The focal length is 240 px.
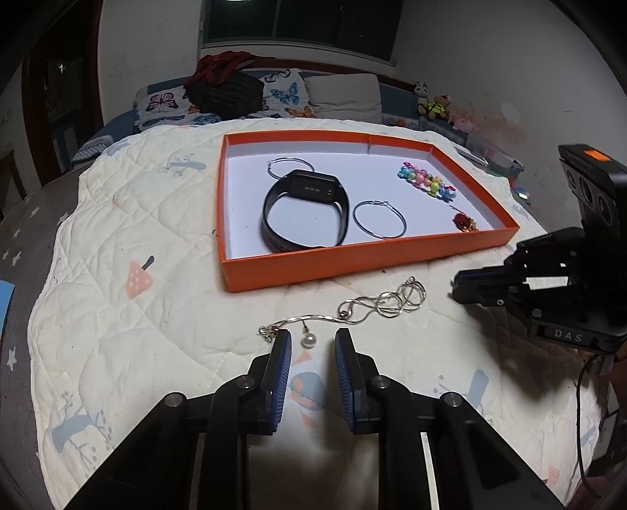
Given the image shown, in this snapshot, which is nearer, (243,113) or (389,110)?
(243,113)

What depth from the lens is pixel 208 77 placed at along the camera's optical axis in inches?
42.16

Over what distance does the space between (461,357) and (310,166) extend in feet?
0.85

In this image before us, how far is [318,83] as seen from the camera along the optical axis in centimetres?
136.9

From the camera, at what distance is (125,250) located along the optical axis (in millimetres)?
162

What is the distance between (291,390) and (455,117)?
2.63 metres

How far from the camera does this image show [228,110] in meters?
1.25

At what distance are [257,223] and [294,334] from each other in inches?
4.23

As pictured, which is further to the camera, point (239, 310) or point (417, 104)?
point (417, 104)

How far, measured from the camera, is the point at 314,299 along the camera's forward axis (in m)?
0.17

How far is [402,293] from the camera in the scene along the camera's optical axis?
18.1cm

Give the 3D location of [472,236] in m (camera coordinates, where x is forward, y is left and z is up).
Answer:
(0.193, -0.151, 0.034)

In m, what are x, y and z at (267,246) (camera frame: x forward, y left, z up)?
(0.191, 0.037, 0.020)

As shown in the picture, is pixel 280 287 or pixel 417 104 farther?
pixel 417 104

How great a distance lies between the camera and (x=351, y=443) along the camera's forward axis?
108mm

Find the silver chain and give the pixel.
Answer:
[377,303]

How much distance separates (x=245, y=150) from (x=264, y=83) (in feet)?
4.83

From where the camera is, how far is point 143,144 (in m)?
0.26

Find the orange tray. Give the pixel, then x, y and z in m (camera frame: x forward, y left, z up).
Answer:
(352,261), at (0.170, -0.027, 0.007)
